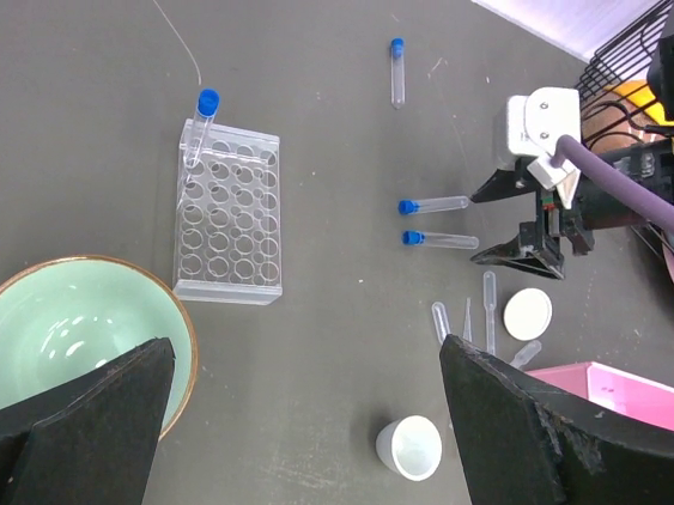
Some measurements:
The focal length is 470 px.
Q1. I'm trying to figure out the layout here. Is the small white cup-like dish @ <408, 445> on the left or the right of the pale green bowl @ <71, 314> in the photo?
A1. right

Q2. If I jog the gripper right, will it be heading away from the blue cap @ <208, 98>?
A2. yes

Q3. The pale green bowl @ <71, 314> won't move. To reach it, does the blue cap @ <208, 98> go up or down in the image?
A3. down

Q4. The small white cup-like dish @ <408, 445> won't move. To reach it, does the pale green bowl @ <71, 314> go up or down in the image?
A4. down

